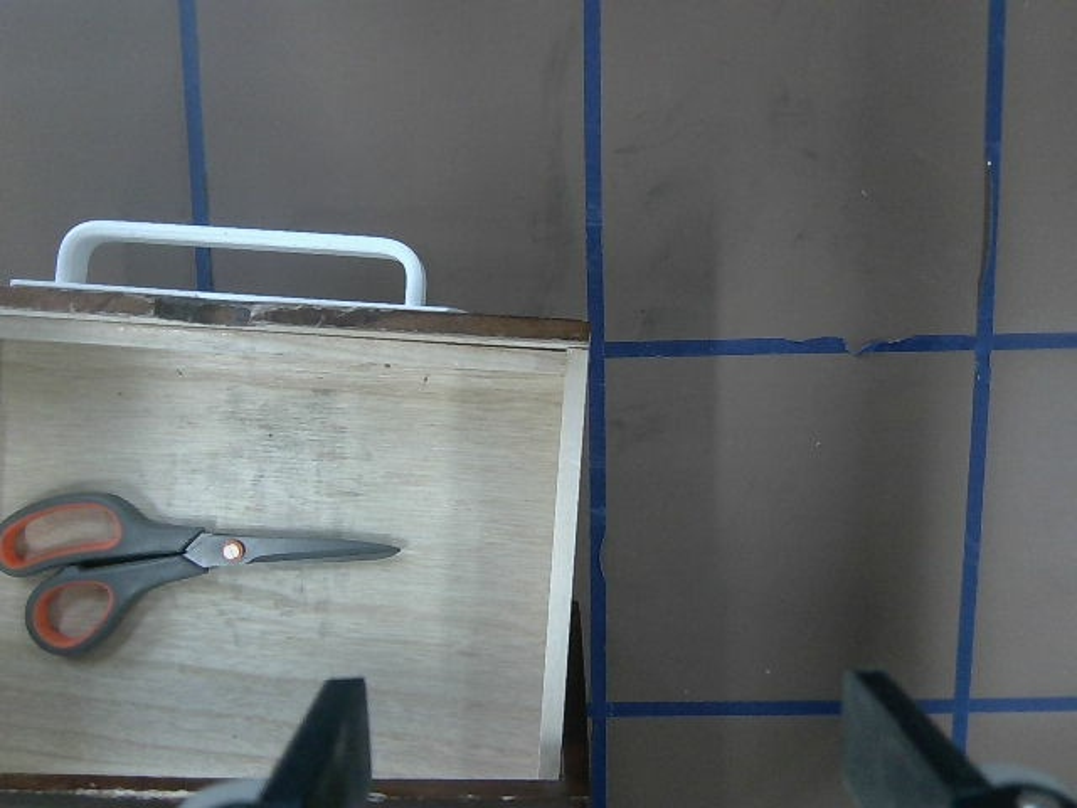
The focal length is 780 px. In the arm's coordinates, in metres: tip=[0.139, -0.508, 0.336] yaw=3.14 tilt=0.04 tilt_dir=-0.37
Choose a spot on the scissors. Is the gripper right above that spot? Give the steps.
Scissors: at (113, 554)
Going straight down, the gripper lands at: (583, 454)
Offset right in the image ~ -0.225 m
Offset up in the image ~ -0.025 m
Image right, in the arm's axes = (cos(yaw), sin(yaw)) = (cos(3.14), sin(3.14)) = (-1.000, 0.002)
Image up, in the arm's axes = (-sin(yaw), cos(yaw)) = (-0.002, -1.000)
Move = offset right * image right + offset up * image up = -0.225 * (-1.000, 0.002) + (-0.025) * (-0.002, -1.000) = (0.225, 0.025) m
New position = tip + move = (0.139, -0.508) + (0.225, 0.025) = (0.364, -0.483) m
Distance to move = sqrt(0.225**2 + 0.025**2) = 0.226 m
Lined up (within 0.02 m)? 0.226 >= 0.02, so no
